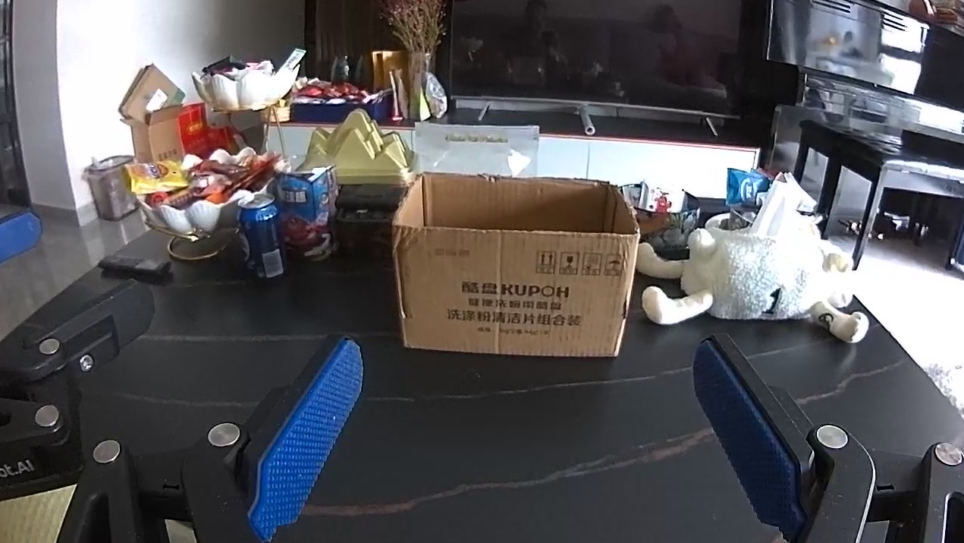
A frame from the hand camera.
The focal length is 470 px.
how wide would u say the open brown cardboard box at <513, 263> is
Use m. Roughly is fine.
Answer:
around 0.23m
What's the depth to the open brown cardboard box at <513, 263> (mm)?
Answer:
around 438mm
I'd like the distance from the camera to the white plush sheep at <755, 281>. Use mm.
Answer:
around 528mm
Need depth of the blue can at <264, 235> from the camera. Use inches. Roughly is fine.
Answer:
around 22in
